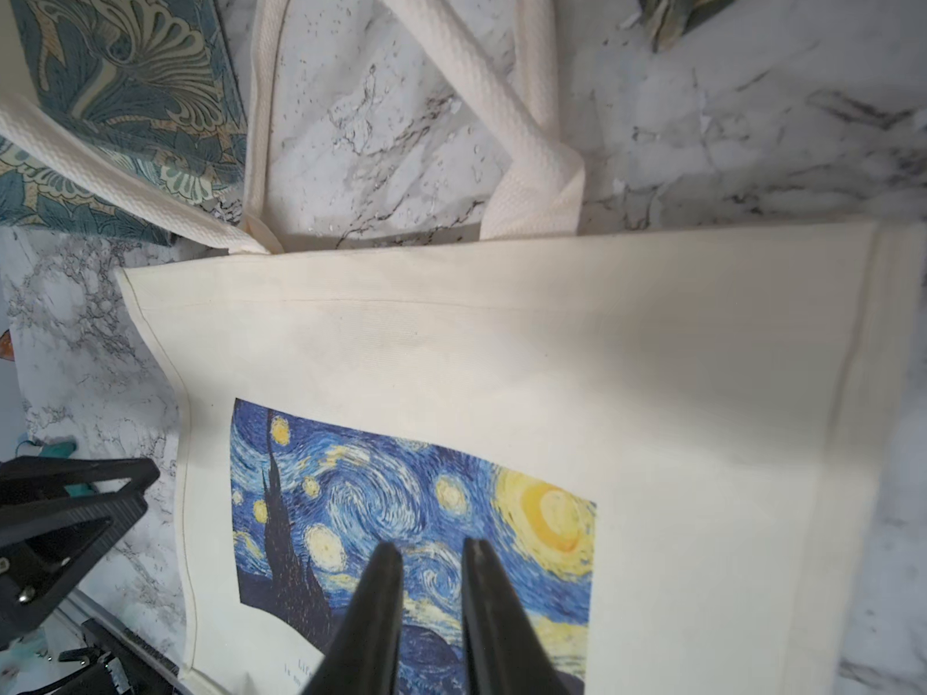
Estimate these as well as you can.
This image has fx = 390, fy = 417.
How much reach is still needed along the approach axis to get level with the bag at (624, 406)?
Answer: ~5.7 cm
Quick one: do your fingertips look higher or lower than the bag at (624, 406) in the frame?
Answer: lower
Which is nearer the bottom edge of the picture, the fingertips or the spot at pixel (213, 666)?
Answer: the spot at pixel (213, 666)
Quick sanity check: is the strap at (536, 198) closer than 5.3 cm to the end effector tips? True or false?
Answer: false
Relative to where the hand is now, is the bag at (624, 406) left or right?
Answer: right
